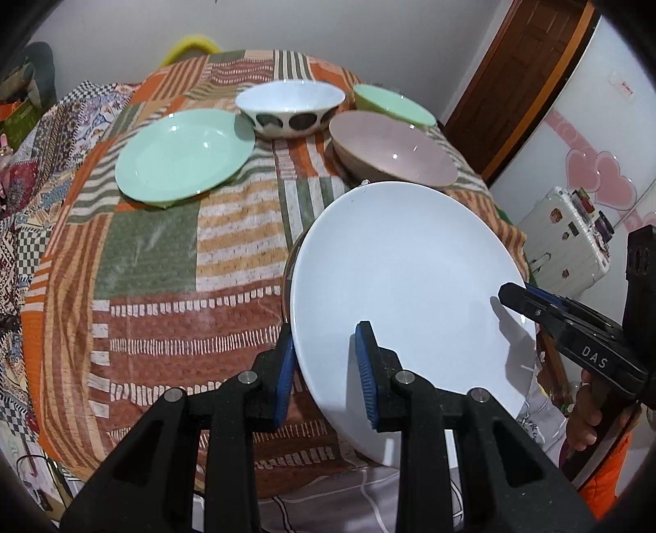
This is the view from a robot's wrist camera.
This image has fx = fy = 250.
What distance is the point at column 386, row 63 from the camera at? 52.7 inches.
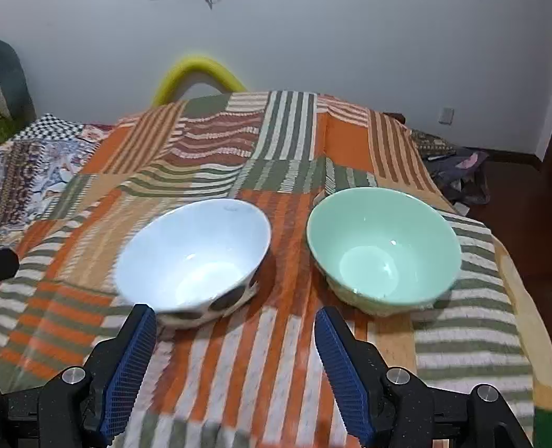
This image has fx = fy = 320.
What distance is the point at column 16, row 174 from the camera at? 27.2 inches.
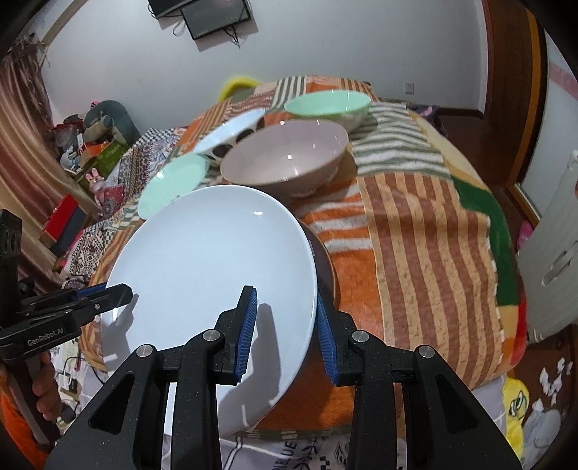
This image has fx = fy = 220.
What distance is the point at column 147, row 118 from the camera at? 52.8 inches.
